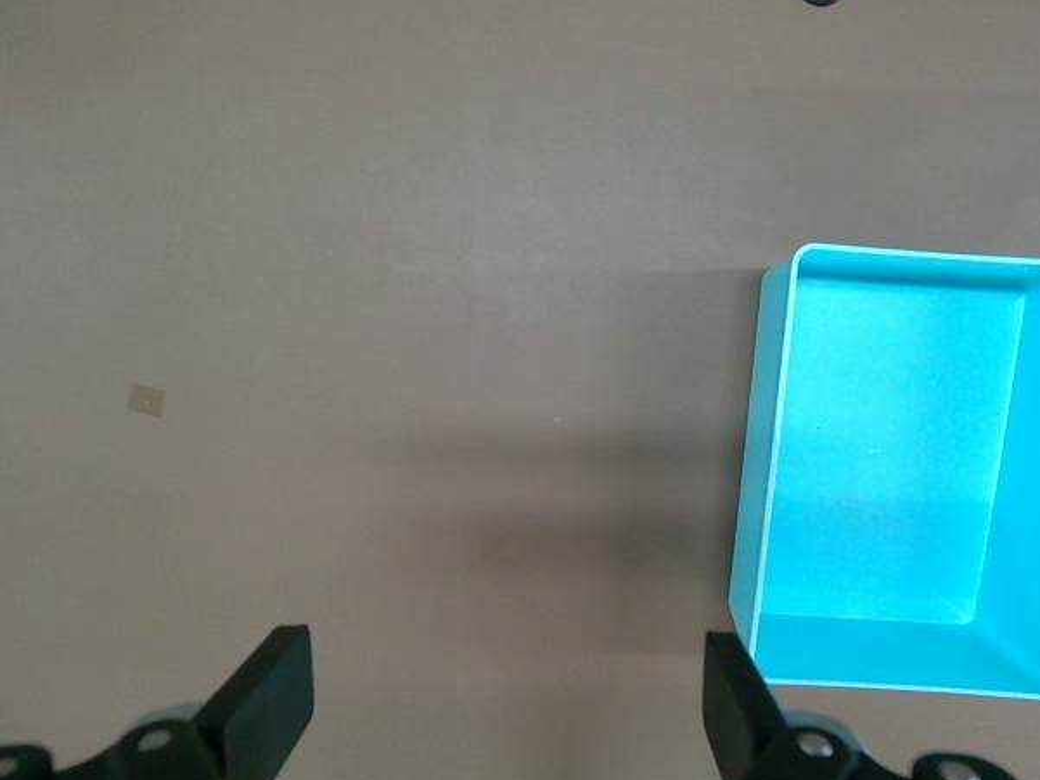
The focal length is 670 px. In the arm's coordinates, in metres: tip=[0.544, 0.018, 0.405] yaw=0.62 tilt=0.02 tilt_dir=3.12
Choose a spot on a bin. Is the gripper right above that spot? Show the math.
Bin: pixel (762, 452)
Going straight down, the gripper lands at: (550, 425)
Gap right in the picture ≈ 0.159 m
Gap up in the picture ≈ -0.011 m
Picture right, in the arm's axes = (cos(yaw), sin(yaw)) = (cos(0.62), sin(0.62)) = (0.814, 0.581)
Picture up, in the arm's axes = (-sin(yaw), cos(yaw)) = (-0.581, 0.814)
Move = gap right * picture right + gap up * picture up = 0.159 * (0.814, 0.581) + (-0.011) * (-0.581, 0.814) = (0.136, 0.083) m
New position = tip + move = (0.544, 0.018) + (0.136, 0.083) = (0.680, 0.101) m
Length of the move = sqrt(0.136^2 + 0.083^2) = 0.159 m
Lined up (within 0.02 m)? 0.159 >= 0.02, so no
